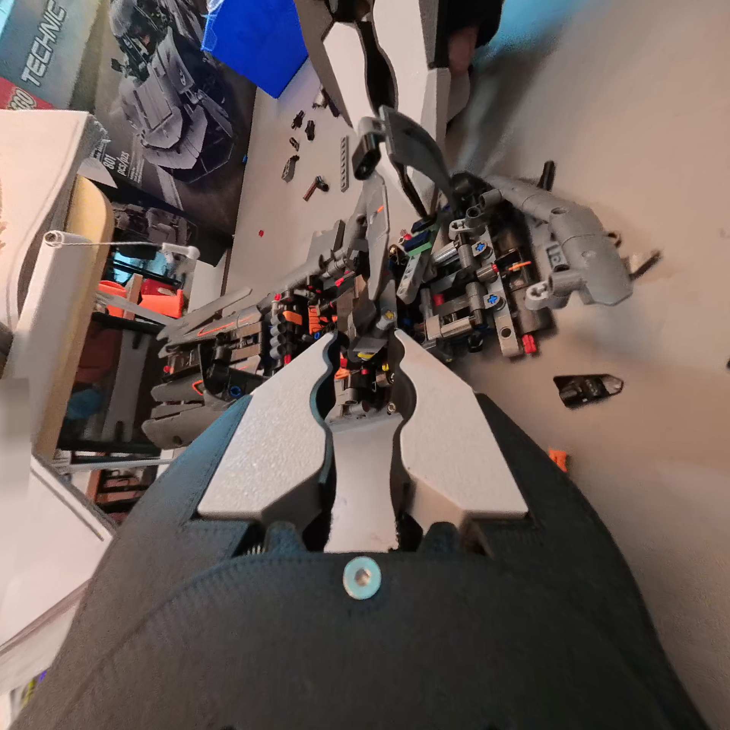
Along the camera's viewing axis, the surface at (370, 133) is 12.3 cm out.
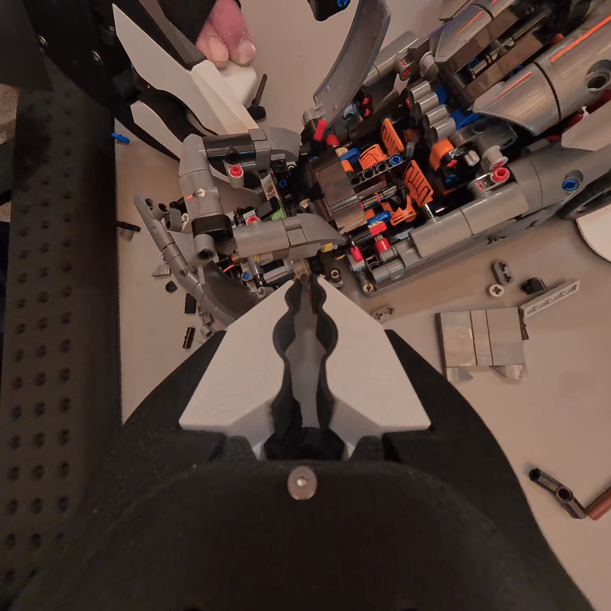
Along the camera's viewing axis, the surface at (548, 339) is 14.7 cm out.
